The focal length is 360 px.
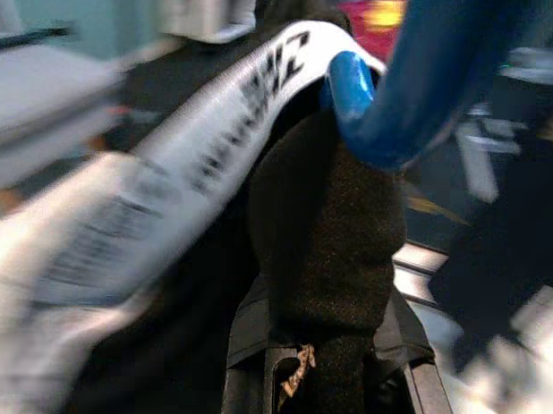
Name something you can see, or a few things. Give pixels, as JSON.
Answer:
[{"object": "blue hanger", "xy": [412, 88]}]

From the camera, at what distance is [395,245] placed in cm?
6.9

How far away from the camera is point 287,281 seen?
69mm

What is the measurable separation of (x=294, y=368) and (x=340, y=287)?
0.053 ft

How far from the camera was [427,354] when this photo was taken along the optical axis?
0.220 feet

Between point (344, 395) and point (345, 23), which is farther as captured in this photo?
point (345, 23)

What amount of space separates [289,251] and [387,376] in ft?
0.090

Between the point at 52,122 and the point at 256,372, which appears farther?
the point at 52,122

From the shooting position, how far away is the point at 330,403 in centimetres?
6.2

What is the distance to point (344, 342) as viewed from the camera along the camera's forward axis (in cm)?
6.4

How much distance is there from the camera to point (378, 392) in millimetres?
64

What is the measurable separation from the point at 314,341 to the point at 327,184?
0.029 m

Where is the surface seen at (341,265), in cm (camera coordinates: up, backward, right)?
(-1.1, -6.7, 1.2)

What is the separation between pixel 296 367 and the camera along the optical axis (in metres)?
0.063

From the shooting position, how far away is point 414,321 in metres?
0.074

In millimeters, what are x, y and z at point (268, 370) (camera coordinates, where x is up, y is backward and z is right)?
(-28, -62, -1)

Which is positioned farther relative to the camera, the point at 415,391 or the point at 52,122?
the point at 52,122
